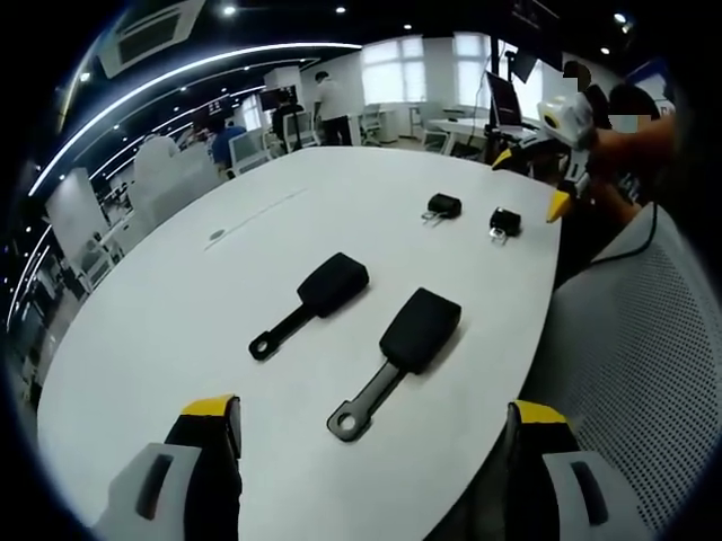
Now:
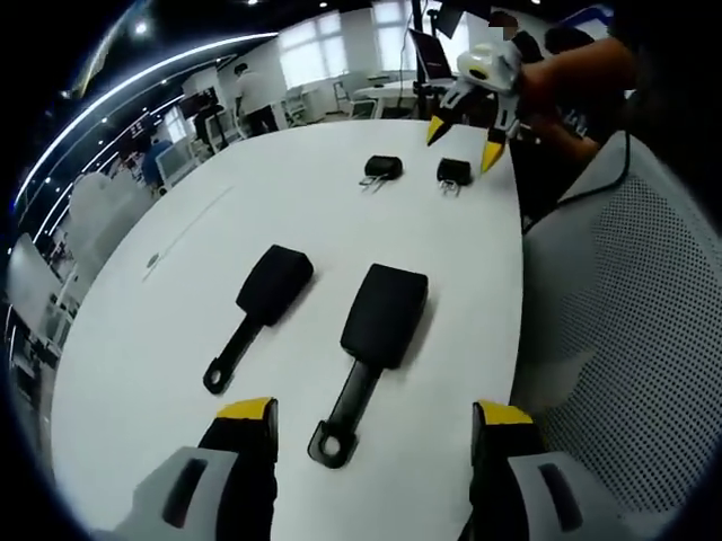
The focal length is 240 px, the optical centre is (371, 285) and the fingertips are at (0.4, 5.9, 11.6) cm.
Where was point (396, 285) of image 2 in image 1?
[434, 308]
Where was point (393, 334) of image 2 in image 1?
[423, 346]
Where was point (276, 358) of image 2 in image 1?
[321, 344]
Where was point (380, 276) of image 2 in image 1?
[423, 299]
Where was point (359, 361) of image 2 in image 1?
[390, 361]
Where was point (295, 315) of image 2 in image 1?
[345, 313]
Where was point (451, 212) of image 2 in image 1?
[496, 257]
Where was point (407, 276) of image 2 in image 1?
[445, 303]
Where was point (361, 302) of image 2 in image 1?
[403, 315]
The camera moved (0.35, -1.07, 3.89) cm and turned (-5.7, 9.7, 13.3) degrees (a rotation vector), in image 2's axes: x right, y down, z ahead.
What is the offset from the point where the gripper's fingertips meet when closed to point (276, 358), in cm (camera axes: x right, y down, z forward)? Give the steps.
In image 1: (321, 344)
Lens distortion: too large to triangulate
Depth by eye ≈ 17.4 cm
Right of the camera ≈ -7.5 cm
Down from the camera ≈ 5.8 cm
Offset = (right, down, depth) − fingertips = (-7.5, 5.8, 17.4) − (0.4, 5.9, 11.6) = (-7.9, -0.1, 5.8) cm
Between the fingers? no
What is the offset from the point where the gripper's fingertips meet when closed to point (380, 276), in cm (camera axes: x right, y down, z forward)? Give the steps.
In image 1: (423, 299)
Lens distortion: small
Corrected for the turn = (423, 299) rotated by (5.7, -9.7, -13.3) degrees = (381, 268)
Disparity in y = 268 − 276 = -8 px, too small to triangulate
Depth by eye ≈ 17.7 cm
Right of the camera = (x − centre x) × depth / focal length = (380 − 371) × 17.7 / 240 = 0.7 cm
Down from the camera = (y − centre y) × depth / focal length = (276 − 285) × 17.7 / 240 = -0.7 cm
Offset = (right, down, depth) − fingertips = (0.7, -0.7, 17.7) − (0.4, 5.9, 11.6) = (0.3, -6.6, 6.1) cm
Between the fingers? no
